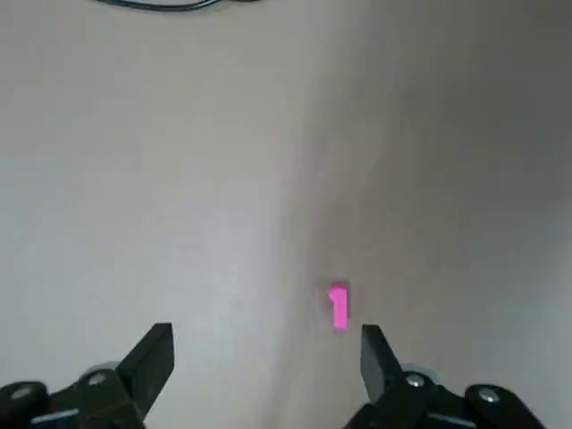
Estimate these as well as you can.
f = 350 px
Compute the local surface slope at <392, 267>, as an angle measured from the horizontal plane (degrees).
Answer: Approximately 0 degrees
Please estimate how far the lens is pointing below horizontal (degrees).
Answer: Approximately 82 degrees
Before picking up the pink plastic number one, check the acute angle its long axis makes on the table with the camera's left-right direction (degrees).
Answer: Approximately 89 degrees
